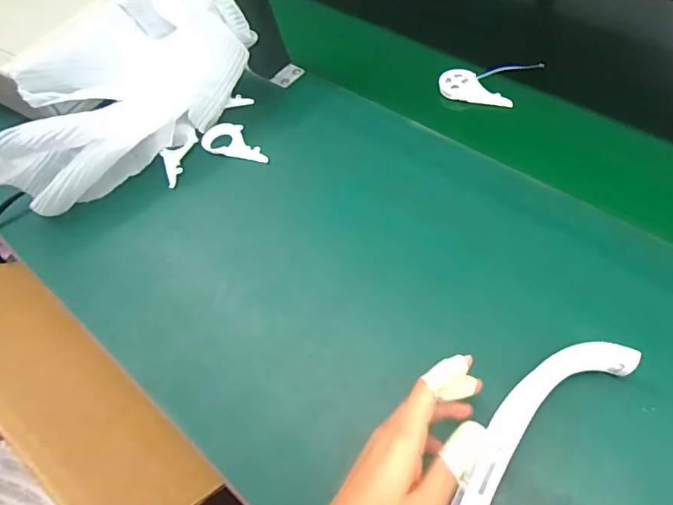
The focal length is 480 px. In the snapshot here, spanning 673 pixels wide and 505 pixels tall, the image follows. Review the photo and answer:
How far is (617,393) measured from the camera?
37.7 centimetres

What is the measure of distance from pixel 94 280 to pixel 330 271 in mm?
238

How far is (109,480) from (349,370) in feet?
0.637

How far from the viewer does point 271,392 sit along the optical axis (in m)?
0.441

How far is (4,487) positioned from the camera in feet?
2.318

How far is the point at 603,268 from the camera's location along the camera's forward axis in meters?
0.427

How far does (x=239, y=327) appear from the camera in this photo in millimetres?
484

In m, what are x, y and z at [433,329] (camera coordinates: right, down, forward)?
(0.089, 0.069, 0.442)

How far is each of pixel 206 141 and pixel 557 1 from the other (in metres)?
1.578

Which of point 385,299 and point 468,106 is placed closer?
point 385,299

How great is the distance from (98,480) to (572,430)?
0.362 meters

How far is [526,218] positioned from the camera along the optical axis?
1.522ft

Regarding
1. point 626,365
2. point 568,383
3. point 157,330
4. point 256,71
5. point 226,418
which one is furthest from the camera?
point 256,71

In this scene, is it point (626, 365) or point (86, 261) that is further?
point (86, 261)

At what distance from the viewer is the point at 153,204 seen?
0.577 meters

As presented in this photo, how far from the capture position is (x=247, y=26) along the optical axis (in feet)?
1.866

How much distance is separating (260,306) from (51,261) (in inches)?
9.43

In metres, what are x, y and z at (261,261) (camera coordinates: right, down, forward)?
(-0.072, 0.007, 0.514)

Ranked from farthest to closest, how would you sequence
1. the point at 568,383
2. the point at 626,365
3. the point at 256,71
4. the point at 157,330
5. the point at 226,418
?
the point at 256,71
the point at 157,330
the point at 226,418
the point at 568,383
the point at 626,365

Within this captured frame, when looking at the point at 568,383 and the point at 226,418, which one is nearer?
the point at 568,383

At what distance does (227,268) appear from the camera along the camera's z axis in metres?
0.515

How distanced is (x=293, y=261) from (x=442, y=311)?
0.159 meters

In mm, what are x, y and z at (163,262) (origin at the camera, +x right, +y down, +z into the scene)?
(-173, 7, 533)
